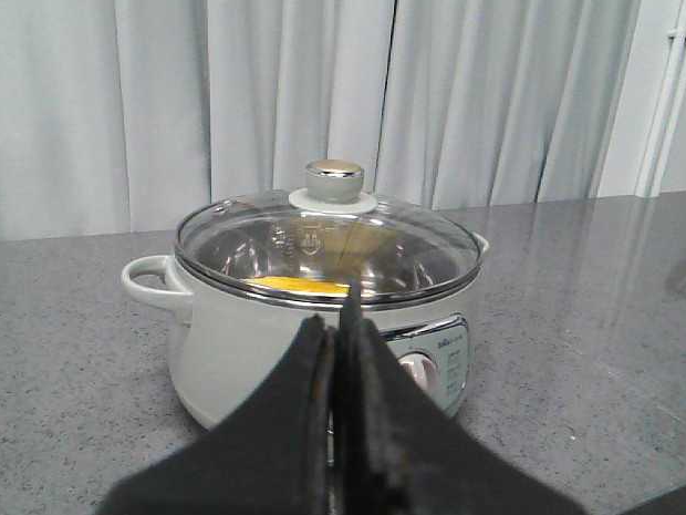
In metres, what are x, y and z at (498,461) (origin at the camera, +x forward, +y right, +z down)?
(0.068, 0.019, 0.025)

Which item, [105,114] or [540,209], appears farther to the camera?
[540,209]

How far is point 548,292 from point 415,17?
482 millimetres

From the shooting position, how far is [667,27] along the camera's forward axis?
1.091m

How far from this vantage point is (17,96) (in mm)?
687

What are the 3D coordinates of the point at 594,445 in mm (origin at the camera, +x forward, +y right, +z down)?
(432, 196, 146)

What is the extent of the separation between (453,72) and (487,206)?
0.911ft

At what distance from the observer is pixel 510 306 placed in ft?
2.153

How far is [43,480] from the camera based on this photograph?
0.367 m

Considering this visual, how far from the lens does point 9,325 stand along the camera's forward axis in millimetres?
545

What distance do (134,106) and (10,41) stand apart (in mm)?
158

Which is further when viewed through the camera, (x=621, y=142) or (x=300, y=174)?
(x=621, y=142)

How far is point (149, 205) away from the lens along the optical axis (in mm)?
811

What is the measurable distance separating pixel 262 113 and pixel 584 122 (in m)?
0.675

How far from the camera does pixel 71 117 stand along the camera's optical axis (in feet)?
2.366

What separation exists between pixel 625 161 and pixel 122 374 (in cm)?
113.2

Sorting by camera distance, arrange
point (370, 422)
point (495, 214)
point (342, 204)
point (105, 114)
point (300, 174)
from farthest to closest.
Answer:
point (495, 214)
point (300, 174)
point (105, 114)
point (342, 204)
point (370, 422)

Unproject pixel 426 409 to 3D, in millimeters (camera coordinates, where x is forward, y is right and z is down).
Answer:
(83, 13, 23)

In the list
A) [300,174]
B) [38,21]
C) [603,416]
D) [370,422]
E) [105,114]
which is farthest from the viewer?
[300,174]

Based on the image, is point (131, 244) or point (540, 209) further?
point (540, 209)

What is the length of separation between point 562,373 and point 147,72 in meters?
0.634

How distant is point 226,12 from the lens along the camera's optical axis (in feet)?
2.434

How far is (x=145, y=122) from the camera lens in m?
0.760
